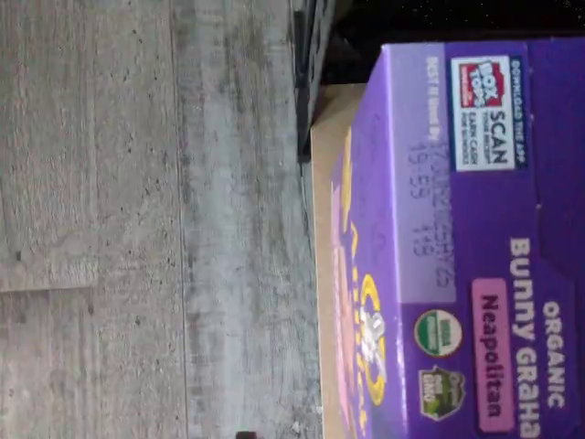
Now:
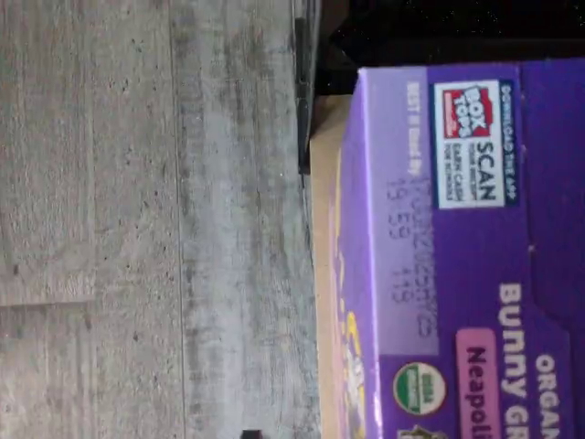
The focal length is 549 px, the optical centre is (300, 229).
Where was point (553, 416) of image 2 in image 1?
[559, 356]
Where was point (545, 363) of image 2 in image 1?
[551, 309]
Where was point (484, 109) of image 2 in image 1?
[497, 81]
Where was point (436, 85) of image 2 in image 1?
[453, 59]
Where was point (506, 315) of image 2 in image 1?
[517, 267]
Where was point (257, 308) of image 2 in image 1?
[257, 293]
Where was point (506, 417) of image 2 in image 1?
[517, 358]
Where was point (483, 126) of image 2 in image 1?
[496, 97]
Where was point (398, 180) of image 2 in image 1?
[418, 145]
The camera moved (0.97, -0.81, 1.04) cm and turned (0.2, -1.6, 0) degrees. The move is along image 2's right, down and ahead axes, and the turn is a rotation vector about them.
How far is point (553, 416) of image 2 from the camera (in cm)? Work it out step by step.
Match in image 1: (559, 356)
Lens distortion: small
Corrected for the turn = (559, 356) rotated by (-0.2, 1.6, 0) degrees = (578, 360)
Shift in y = 360 - 416 = -56 px
Pixels from centre = 360 - 229 = 131 px
Depth = (focal length * move down - pixels from centre * move ahead) / shift = (549 * (-0.81) - 131 * 1.04) / (-56) = (-444.69 - 136.24) / (-56) = -580.93 / (-56) = 10.4 cm
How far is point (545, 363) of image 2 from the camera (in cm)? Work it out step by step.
Match in image 1: (551, 309)
Lens distortion: small
Corrected for the turn = (551, 309) rotated by (-0.2, 1.6, 0) degrees = (570, 312)
Shift in y = 312 - 363 = -51 px
Pixels from centre = 312 - 229 = 83 px
Depth = (focal length * move down - pixels from centre * move ahead) / shift = (549 * (-0.81) - 83 * 1.04) / (-51) = (-444.69 - 86.32) / (-51) = -531.01 / (-51) = 10.4 cm
